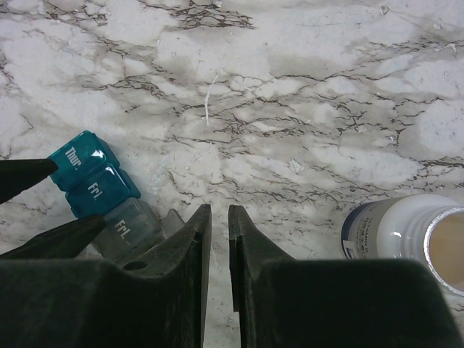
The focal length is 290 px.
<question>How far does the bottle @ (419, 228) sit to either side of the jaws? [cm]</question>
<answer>Best guess: 8.5 cm to the right.</answer>
